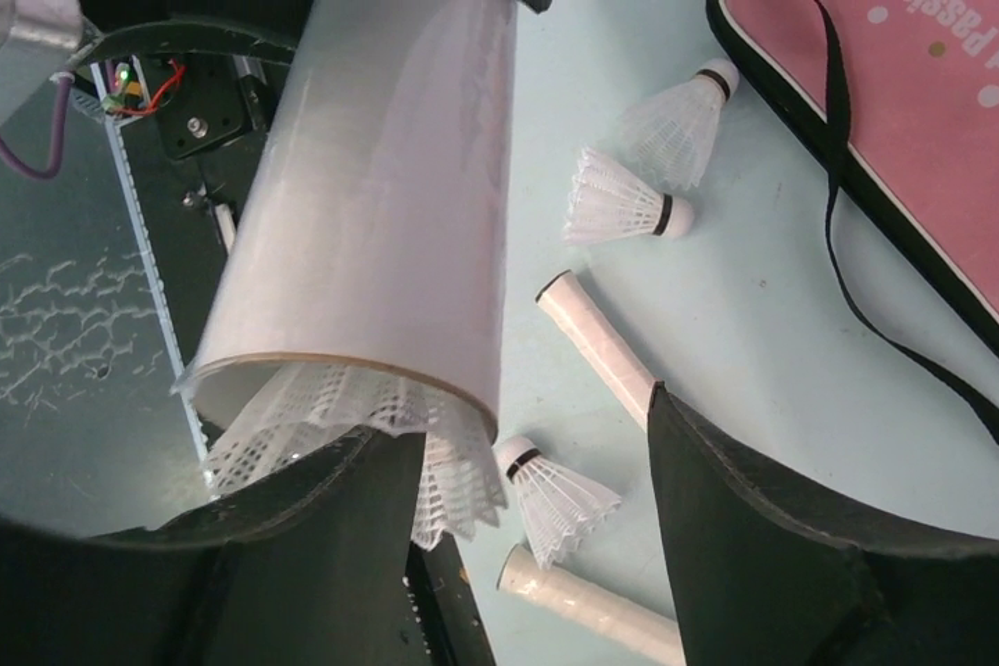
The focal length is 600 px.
Q1. In this wrist-cam shot, is the pink cover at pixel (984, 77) right of the fingers?
A1. yes

Q2. Suppose you drive the end effector forward by 12 inches. Would you still come up short of the white shuttlecock at pixel (620, 208)?
A2. no

Q3. The long white tube at pixel (555, 590) within 20 inches of the fingers' ends?
A3. yes

Q4. What's the depth to the pink cover, in inches? A rough figure will do. Say it as you would aloud.
A4. thirteen inches

Q5. If I wanted my jaws lined up with the white shuttlecock at pixel (620, 208), how far would I slide sideways, in inches? A rough figure will do. Say it as you would aloud.
A5. right: two inches

